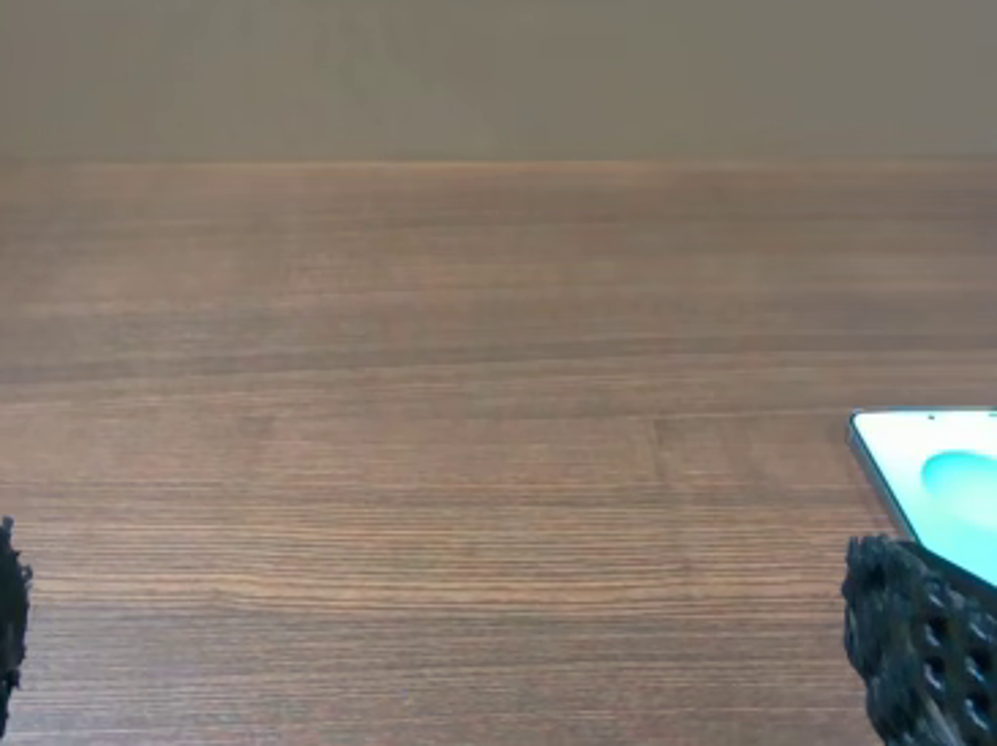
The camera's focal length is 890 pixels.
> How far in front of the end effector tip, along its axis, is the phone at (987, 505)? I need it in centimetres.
Looks like 18.3 cm.
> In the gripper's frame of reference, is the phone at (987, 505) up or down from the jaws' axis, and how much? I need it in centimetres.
It's 15.1 cm down.
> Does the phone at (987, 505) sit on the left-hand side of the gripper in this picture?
no
